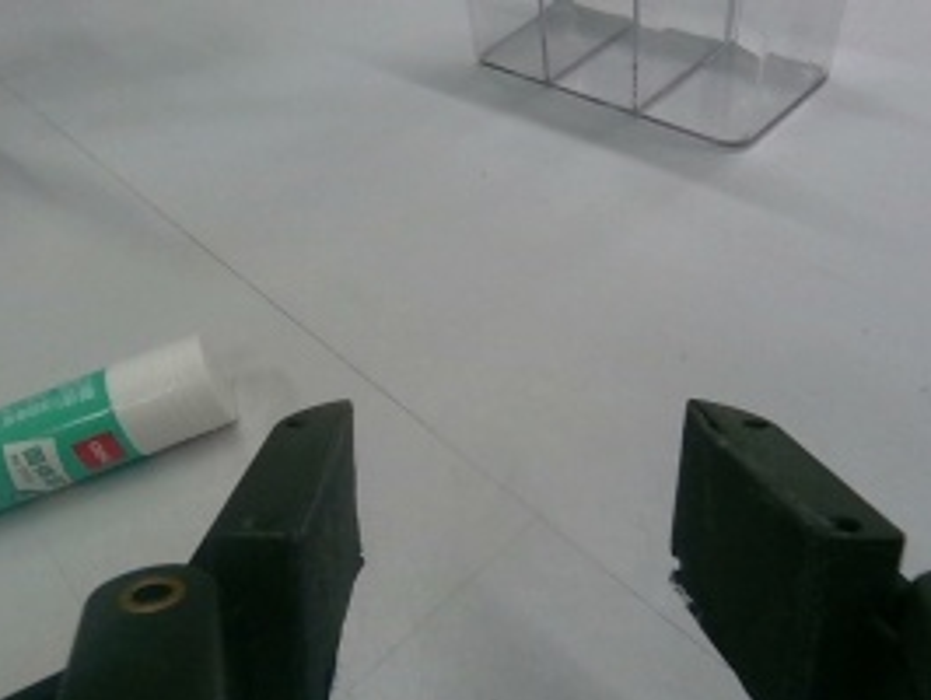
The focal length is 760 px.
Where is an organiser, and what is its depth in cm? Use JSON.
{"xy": [656, 54], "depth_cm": 24.7}
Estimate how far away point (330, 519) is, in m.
0.084
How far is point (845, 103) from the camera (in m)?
0.256
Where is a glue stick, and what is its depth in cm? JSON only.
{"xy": [36, 442], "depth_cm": 18.8}
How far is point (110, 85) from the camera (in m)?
0.364
